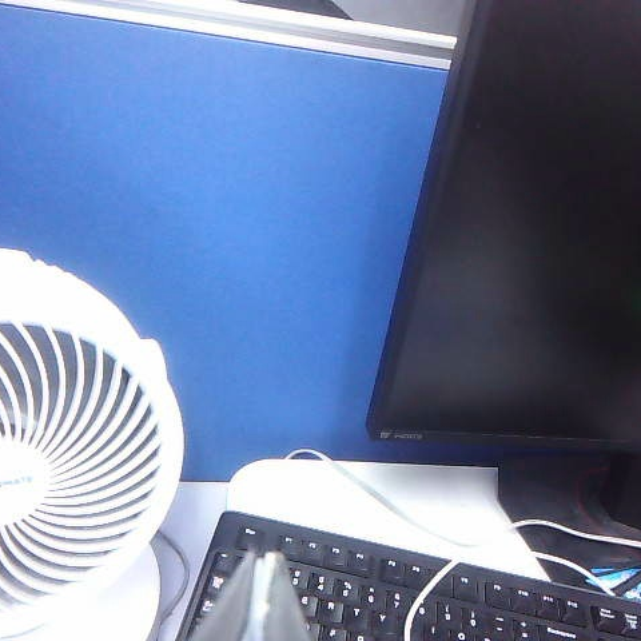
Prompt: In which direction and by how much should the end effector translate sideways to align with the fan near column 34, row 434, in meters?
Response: 0.140 meters left, more or less.

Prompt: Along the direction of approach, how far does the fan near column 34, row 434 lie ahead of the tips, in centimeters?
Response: 17.9 centimeters from the fingertips.

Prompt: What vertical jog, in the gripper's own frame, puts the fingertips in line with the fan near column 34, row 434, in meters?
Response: The gripper should go 0.122 meters down.

